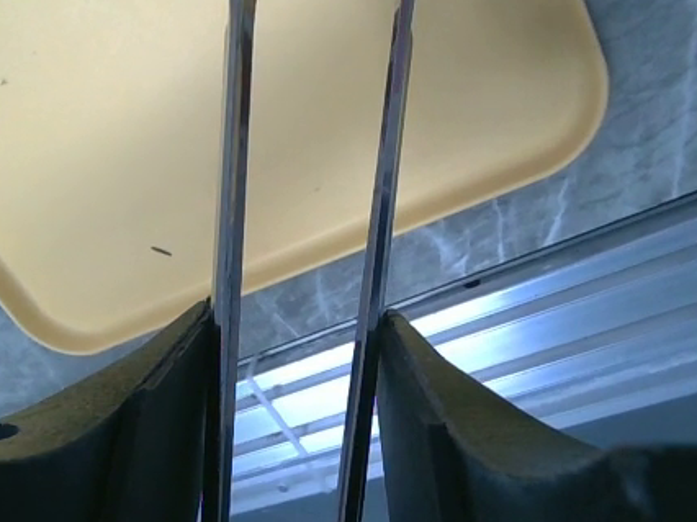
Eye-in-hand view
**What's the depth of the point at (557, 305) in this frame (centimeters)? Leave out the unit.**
29.8

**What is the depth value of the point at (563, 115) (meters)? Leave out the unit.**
0.252

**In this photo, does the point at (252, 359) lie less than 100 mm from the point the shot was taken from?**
no

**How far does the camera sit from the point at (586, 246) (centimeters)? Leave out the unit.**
28.2

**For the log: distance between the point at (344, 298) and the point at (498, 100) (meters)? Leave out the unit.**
0.118

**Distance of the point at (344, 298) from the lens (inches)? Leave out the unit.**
12.3

